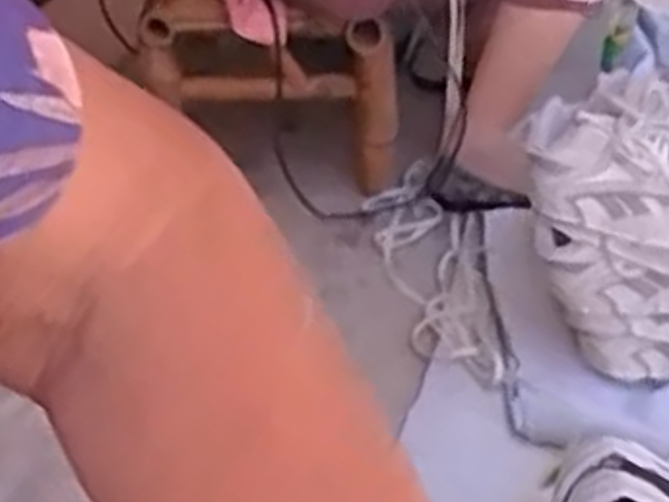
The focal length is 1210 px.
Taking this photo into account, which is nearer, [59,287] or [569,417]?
[59,287]

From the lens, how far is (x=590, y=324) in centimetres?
116.8

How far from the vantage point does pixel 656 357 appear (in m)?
1.177

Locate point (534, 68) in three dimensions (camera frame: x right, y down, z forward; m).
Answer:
(0.227, -0.208, 1.360)

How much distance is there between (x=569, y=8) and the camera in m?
1.347

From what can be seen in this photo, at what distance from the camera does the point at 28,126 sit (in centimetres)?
27.5

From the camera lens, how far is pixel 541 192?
114.7 cm

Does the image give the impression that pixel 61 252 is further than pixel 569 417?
No

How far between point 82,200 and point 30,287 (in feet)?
0.084

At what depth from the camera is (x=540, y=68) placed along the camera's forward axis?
4.446 feet

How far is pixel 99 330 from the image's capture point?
1.016 feet

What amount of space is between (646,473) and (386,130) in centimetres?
56.7

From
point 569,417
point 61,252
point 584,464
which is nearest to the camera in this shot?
point 61,252

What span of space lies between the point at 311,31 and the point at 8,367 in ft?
3.390

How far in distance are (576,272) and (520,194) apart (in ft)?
0.768

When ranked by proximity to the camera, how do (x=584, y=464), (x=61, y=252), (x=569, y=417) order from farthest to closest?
(x=569, y=417) → (x=584, y=464) → (x=61, y=252)

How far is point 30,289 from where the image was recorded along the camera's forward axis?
0.303 m

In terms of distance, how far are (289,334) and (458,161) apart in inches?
44.98

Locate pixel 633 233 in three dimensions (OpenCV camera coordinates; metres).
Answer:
(0.284, -0.017, 1.124)

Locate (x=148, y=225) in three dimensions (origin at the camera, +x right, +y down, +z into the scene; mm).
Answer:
(-44, -6, 302)

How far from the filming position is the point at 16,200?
0.908ft

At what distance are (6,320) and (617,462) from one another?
0.683 meters
